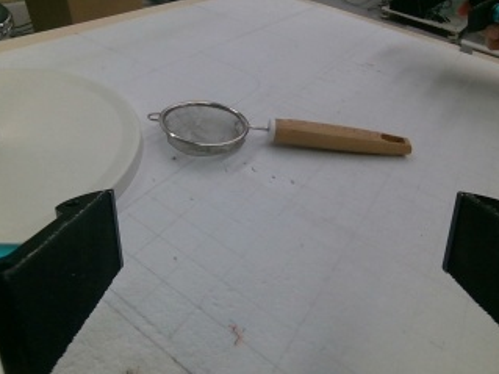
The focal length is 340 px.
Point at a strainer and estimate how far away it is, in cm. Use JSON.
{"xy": [205, 127], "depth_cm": 29.0}
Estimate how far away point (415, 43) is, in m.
0.550
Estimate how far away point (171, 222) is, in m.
0.210
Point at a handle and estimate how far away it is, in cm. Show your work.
Location: (301, 133)
Edges: (341, 151), (344, 126)
Apparent size = √((344 - 341)² + (151 - 126)²) = 25 px
Actual size ≈ 2.1 cm
Distance = focal length × actual size / apparent size = 340 × 2.1 / 25 = 28.6 cm
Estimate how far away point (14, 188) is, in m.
0.199
